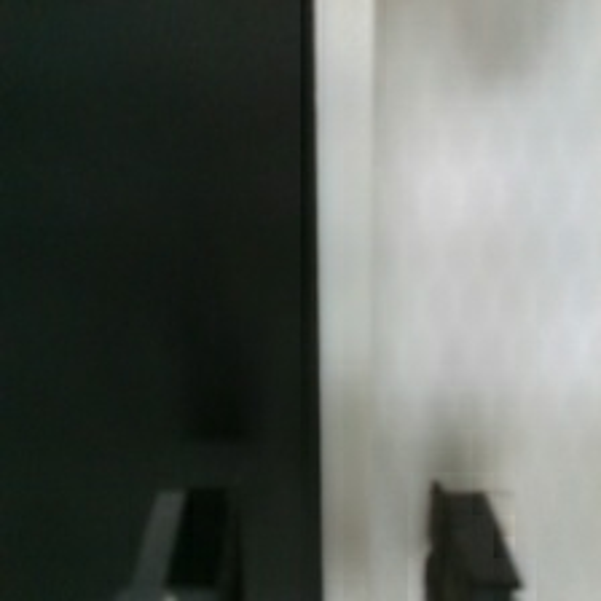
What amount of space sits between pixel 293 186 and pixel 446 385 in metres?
0.04

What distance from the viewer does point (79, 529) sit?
9.2 centimetres

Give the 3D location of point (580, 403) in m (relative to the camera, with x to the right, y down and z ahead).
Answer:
(0.054, 0.012, 0.084)

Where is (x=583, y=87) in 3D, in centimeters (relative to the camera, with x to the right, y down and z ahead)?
(4.9, -2.1, 7.5)

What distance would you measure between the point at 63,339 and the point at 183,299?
0.083 ft

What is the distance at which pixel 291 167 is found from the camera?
0.259 ft

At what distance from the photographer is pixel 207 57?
76 millimetres

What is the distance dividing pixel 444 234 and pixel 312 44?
0.03m

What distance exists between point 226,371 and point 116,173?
30 millimetres

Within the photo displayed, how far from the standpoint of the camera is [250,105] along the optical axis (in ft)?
0.25

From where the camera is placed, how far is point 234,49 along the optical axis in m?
0.08

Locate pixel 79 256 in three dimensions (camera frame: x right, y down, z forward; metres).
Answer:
(-0.044, -0.004, 0.083)

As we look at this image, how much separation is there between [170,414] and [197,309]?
0.047 ft

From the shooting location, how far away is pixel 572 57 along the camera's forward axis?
7.4 centimetres

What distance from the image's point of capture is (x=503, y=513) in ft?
0.29

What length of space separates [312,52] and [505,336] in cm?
4.7

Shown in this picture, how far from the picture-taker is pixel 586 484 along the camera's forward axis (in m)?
0.09

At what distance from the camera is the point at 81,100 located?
0.08 meters
